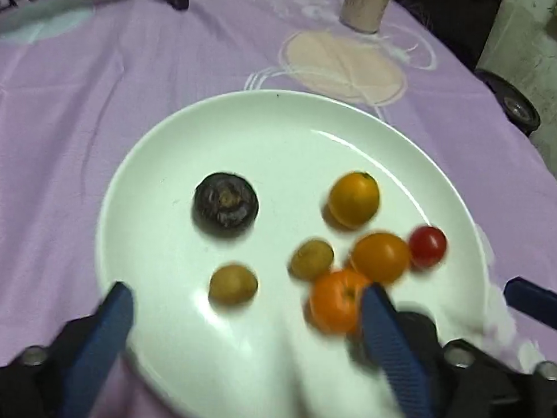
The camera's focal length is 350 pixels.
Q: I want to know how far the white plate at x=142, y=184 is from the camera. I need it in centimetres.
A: 21.5 cm
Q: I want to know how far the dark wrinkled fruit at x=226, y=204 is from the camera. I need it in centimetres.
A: 21.1 cm
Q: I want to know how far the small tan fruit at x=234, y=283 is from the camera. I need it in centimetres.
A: 18.2 cm
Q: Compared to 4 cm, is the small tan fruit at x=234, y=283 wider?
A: no
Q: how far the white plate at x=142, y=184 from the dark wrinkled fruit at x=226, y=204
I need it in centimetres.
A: 5.4 cm
